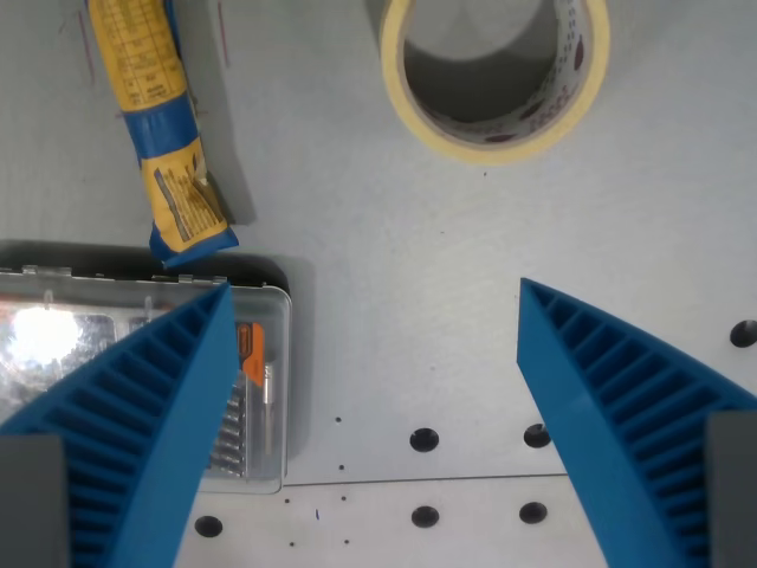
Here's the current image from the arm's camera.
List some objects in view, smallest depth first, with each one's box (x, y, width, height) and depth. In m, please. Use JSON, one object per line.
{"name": "yellow blue packet", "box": [86, 0, 153, 267], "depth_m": 0.308}
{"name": "masking tape roll", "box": [381, 0, 229, 164], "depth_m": 0.313}
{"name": "clear plastic case", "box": [0, 267, 291, 226], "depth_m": 0.378}

